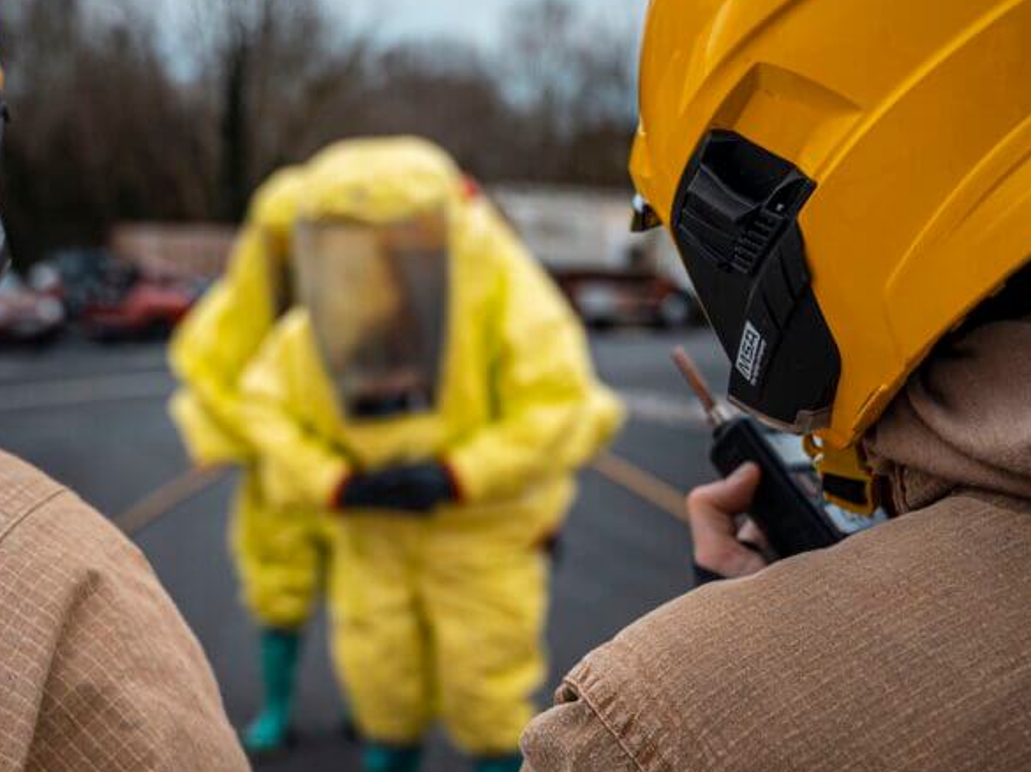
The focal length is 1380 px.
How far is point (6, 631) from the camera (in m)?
1.40
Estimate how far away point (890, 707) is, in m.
1.25
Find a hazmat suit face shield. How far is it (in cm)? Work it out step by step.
Pixel: (378, 309)
Edge pixels: (360, 222), (395, 415)
Apparent size = √((395 - 360)² + (415 - 222)²) = 196 px
Real size ≈ 44.9 cm
Distance from the camera = focal length × real size / apparent size = 1380 × 44.9 / 196 = 316.1 cm
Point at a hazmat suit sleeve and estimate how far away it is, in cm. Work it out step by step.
Pixel: (531, 385)
Edge pixels: (494, 215), (531, 485)
Apparent size = √((531 - 494)² + (485 - 215)²) = 273 px
Real size ≈ 60.6 cm
Distance from the camera = focal length × real size / apparent size = 1380 × 60.6 / 273 = 306.3 cm
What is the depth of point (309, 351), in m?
3.21
